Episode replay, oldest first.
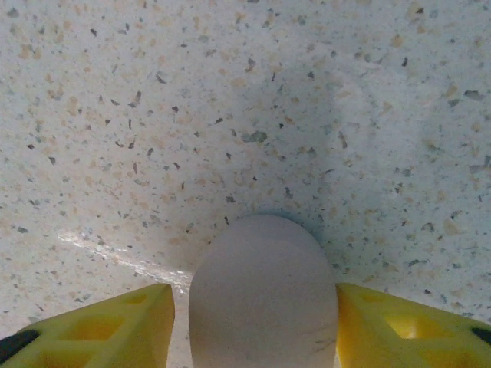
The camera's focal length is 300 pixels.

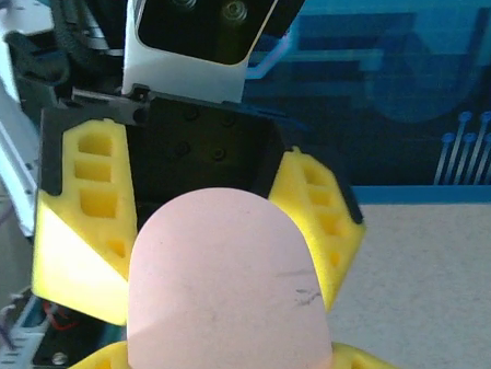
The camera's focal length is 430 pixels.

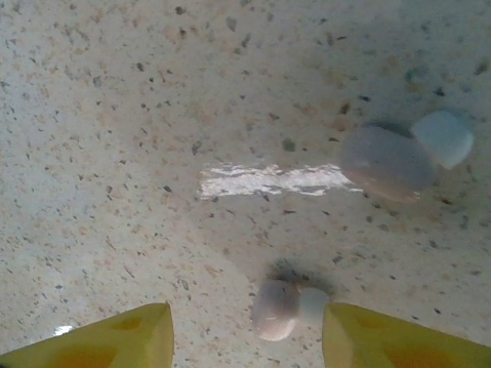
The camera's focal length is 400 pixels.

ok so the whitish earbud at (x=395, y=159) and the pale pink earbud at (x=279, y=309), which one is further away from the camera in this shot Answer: The pale pink earbud.
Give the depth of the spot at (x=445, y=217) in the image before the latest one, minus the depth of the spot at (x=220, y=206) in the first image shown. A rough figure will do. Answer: 62 cm.
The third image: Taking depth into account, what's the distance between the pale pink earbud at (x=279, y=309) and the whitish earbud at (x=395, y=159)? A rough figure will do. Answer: 6 cm.
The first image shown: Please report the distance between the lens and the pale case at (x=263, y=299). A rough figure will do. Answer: 8 cm.
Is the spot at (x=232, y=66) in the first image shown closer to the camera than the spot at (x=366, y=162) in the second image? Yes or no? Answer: Yes.
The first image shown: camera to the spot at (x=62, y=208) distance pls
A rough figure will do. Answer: 11 cm.
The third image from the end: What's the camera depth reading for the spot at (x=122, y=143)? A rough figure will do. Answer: 10 cm.
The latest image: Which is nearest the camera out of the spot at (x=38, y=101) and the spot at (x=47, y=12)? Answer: The spot at (x=47, y=12).
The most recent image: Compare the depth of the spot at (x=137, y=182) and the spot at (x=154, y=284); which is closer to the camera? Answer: The spot at (x=137, y=182).
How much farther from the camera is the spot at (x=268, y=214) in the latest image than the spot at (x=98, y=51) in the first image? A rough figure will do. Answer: 3 cm.
